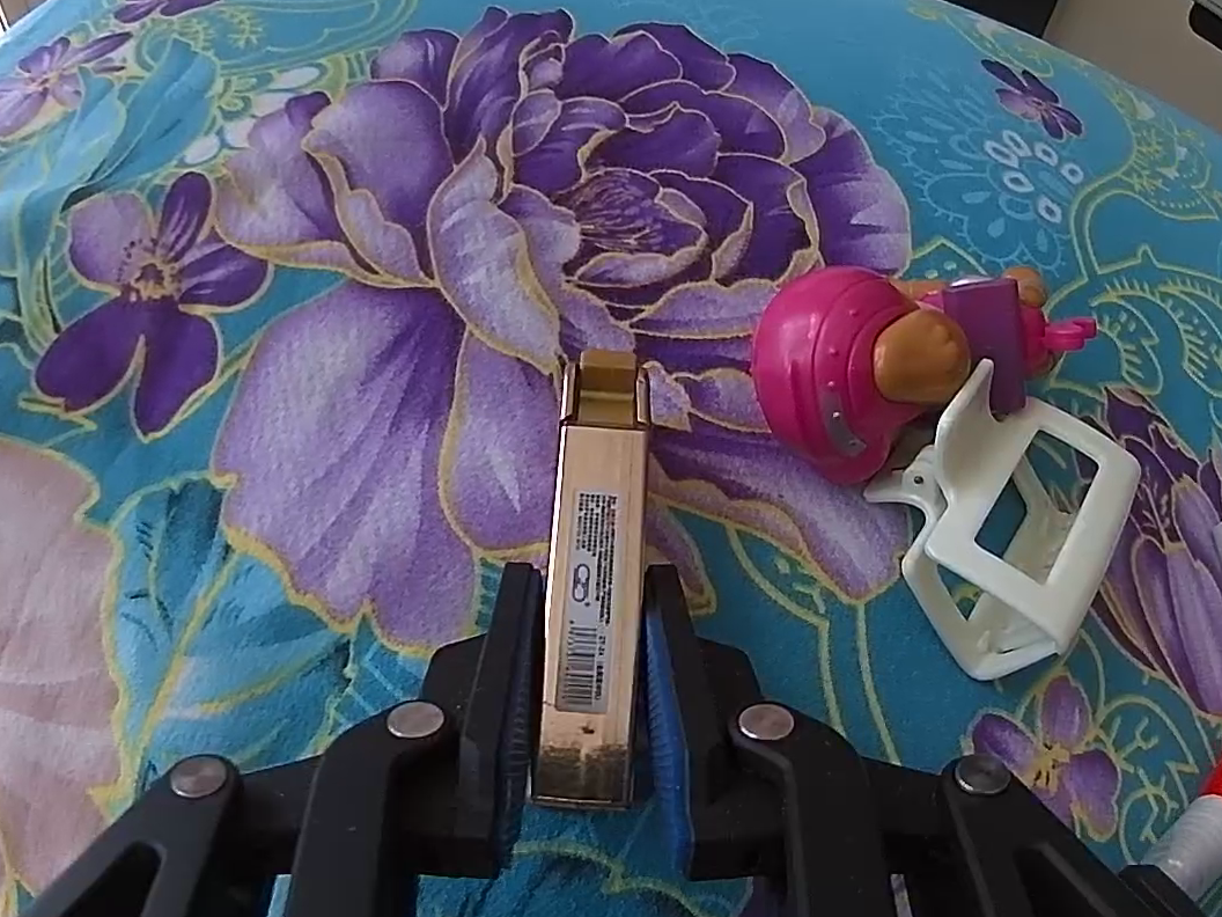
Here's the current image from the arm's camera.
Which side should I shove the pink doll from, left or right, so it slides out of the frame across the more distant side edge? Right.
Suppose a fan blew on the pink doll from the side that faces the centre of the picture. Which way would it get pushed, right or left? Right.
